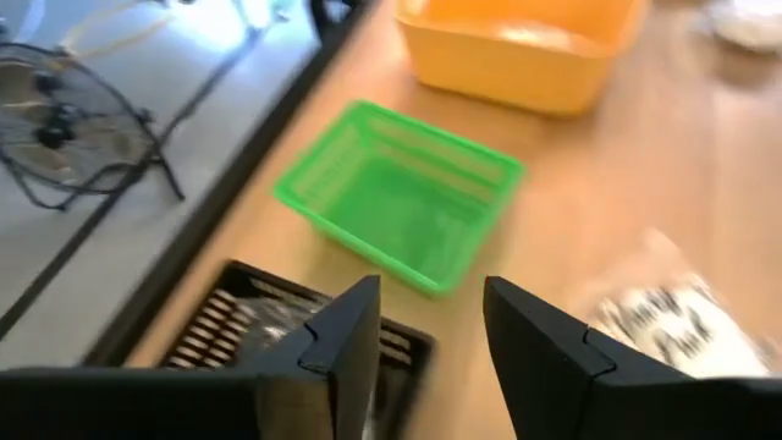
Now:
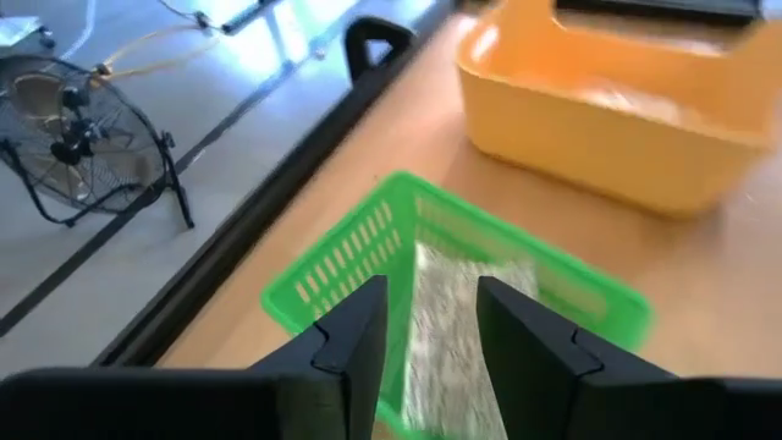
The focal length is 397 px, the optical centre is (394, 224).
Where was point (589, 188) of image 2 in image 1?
[505, 104]
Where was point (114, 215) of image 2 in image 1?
[104, 195]
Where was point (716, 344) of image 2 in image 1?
[584, 197]
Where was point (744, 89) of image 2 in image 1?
[614, 17]
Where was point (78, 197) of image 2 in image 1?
[66, 181]
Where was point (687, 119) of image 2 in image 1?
[580, 44]
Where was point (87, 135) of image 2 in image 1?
[66, 118]
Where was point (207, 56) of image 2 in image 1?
[170, 28]
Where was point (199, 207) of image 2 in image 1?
[187, 179]
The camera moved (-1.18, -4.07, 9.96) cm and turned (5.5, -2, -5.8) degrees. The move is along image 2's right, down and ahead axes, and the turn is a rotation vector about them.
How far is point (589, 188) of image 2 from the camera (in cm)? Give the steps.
Match in image 1: (505, 104)
Lens distortion: small
Corrected for the turn = (505, 104) rotated by (-5.5, 2, 5.8) degrees = (527, 156)
Parallax in x = 527 − 589 = -62 px
Pixels from centre = 527 − 394 = 133 px
Depth = (focal length × move right − pixels from centre × move ahead) / parallax = (397 × (-1.18) − 133 × 9.96) / (-62) = (-468.46 − 1324.68) / (-62) = -1793.14 / (-62) = 28.9 cm
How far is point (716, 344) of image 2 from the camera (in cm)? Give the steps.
Match in image 1: (584, 197)
Lens distortion: small
Corrected for the turn = (584, 197) rotated by (-5.5, 2, 5.8) degrees = (601, 255)
Parallax in x = 601 − 716 = -115 px
Pixels from centre = 601 − 394 = 207 px
Depth = (focal length × move right − pixels from centre × move ahead) / parallax = (397 × (-1.18) − 207 × 9.96) / (-115) = (-468.46 − 2061.72) / (-115) = -2530.18 / (-115) = 22.0 cm
